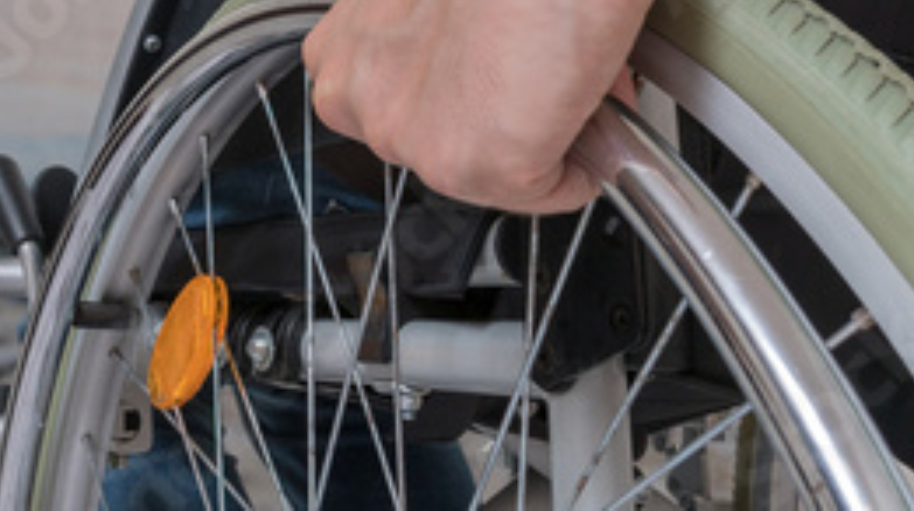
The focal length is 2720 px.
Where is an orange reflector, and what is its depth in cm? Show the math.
Position in the image: (187, 341)
Edges: (162, 407), (215, 278)
Apparent size = √((215 - 162)² + (407 - 278)²) = 139 px
Physical size ≈ 6.5 cm
Depth = focal length · physical size / apparent size = 2720 · 6.5 / 139 = 127.2 cm
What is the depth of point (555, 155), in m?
0.983
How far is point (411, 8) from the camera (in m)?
1.022
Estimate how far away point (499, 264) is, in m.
1.161
